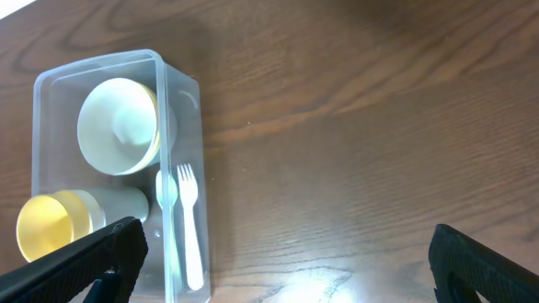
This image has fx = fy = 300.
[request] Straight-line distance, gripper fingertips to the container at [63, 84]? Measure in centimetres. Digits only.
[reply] 38.8
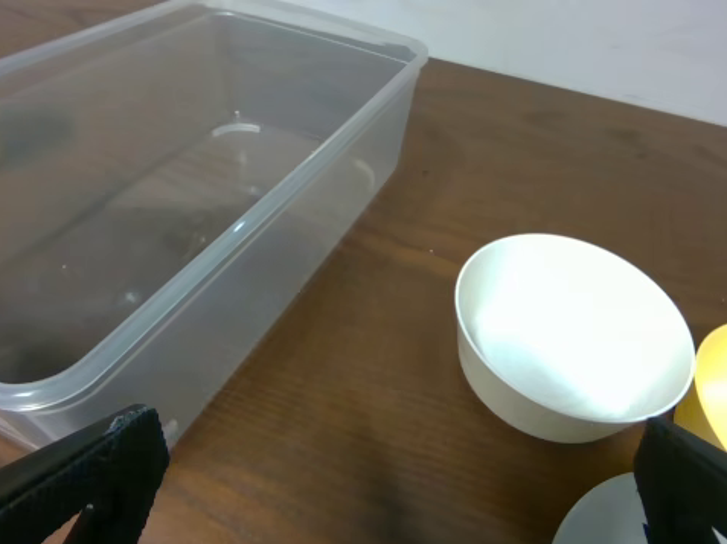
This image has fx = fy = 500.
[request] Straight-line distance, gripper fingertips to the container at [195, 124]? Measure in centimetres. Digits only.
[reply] 36.0
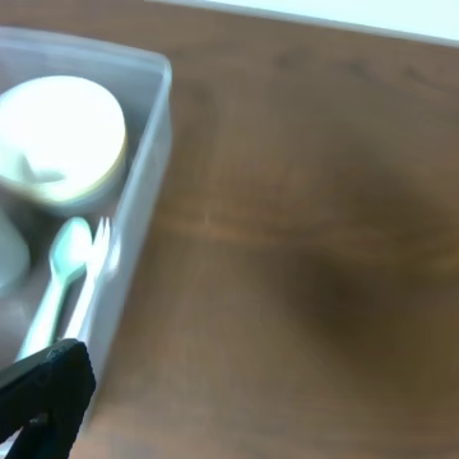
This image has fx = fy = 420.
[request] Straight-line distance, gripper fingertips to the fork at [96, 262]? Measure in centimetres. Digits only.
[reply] 31.7
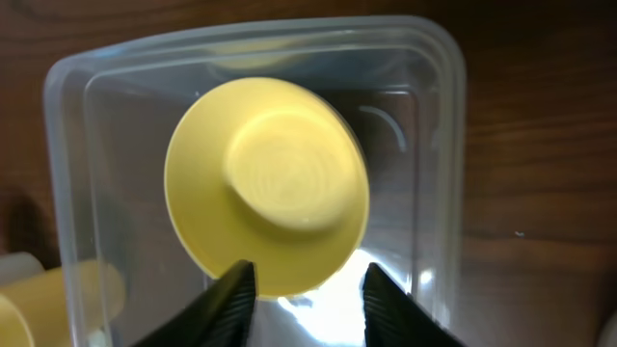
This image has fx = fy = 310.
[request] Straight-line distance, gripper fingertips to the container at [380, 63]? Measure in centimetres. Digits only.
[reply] 14.5
